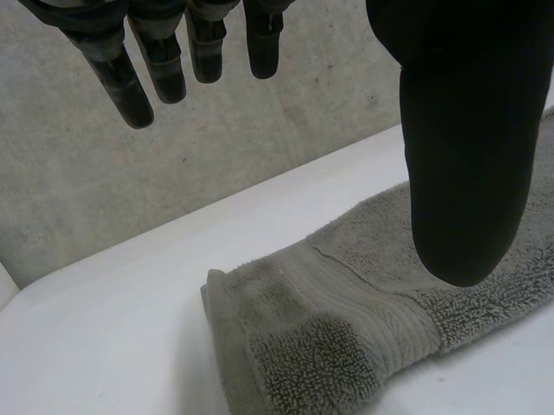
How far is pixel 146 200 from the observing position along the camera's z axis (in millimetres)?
651

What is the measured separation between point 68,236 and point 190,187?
0.24m

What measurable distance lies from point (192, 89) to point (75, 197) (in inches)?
11.35

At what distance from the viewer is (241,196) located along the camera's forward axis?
665mm

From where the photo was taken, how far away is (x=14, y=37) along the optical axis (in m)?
0.54

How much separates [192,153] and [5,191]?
31.9cm

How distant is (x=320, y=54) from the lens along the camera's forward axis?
695 millimetres

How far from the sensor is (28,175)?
1.922 ft

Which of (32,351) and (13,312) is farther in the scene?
(13,312)

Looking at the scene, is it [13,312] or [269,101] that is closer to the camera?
[13,312]

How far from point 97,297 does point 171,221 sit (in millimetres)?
233

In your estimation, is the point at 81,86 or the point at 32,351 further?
the point at 81,86

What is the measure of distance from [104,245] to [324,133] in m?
0.49

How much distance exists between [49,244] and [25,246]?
0.121 ft

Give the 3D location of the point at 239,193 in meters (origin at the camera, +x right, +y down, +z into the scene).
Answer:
(-0.075, -0.028, 0.689)

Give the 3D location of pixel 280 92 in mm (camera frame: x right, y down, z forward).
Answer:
(7, -229, 686)

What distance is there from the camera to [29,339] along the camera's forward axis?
40.7 centimetres

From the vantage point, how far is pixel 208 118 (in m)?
0.65

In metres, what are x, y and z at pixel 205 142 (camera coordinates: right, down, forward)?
(-0.138, -0.125, 0.662)

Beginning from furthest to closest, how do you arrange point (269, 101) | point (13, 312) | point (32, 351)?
point (269, 101) > point (13, 312) > point (32, 351)

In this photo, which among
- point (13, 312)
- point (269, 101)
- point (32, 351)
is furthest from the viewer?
point (269, 101)

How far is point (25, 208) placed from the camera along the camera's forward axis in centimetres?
59.5

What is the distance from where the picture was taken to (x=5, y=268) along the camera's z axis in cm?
60.1
